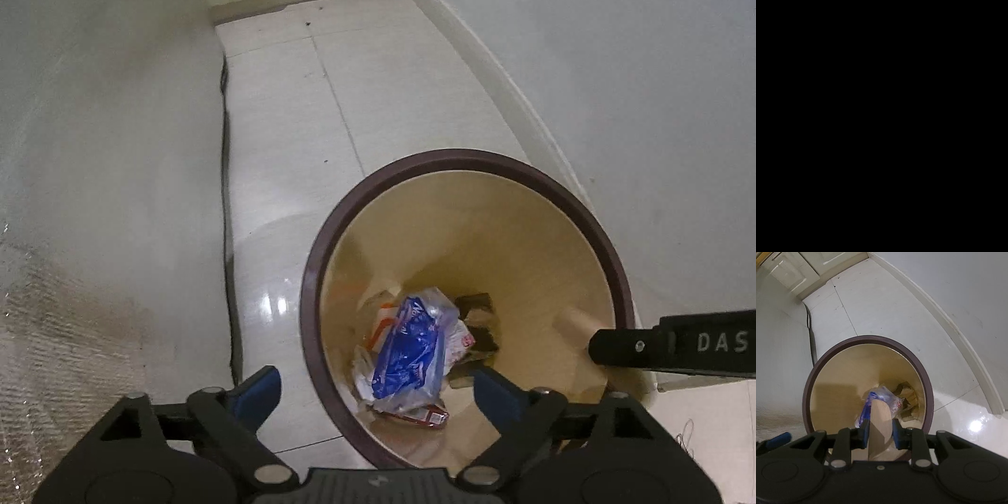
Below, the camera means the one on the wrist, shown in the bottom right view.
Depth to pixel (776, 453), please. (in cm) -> 5.1 centimeters
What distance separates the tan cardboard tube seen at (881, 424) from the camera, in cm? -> 12.7 centimeters
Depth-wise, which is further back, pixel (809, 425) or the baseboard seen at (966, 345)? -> the baseboard seen at (966, 345)
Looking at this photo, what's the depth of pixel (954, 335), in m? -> 0.423 meters
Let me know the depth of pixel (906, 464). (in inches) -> 2.1 inches
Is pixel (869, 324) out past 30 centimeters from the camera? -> yes
